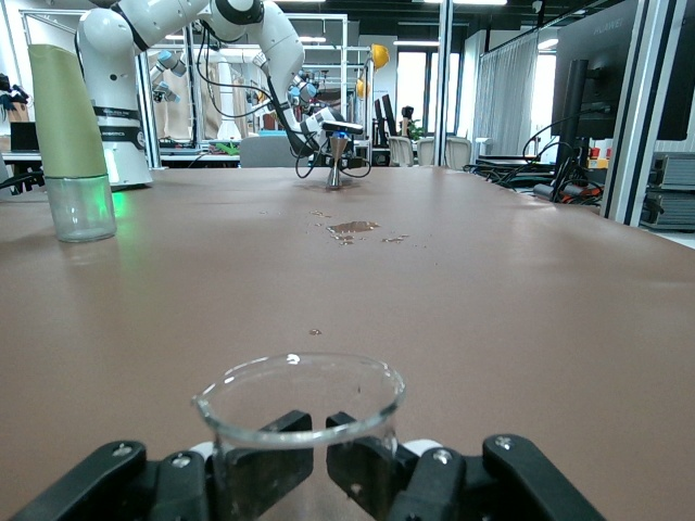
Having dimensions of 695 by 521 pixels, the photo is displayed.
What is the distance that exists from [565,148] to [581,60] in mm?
218

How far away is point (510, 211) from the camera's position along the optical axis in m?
0.78

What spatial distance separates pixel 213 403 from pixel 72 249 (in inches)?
19.87

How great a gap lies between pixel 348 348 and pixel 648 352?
0.658 ft

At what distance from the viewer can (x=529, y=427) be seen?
0.21m

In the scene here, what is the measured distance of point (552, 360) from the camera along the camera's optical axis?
0.27 m

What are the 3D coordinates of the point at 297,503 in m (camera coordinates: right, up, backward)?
(-0.013, -0.059, -0.102)

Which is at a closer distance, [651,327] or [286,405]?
[286,405]

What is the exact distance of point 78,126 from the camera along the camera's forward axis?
1.698ft

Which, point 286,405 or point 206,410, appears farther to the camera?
point 286,405

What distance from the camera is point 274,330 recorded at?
30.8 cm

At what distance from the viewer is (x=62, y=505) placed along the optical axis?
0.271 feet

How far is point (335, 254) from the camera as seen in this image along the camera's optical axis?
50.5 cm

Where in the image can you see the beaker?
[300, 418]

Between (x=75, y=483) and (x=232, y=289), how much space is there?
12.04 inches

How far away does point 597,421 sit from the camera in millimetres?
211

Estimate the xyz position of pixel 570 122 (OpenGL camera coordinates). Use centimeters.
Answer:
(58.7, 37.3, -110.8)

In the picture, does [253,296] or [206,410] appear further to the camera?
[253,296]
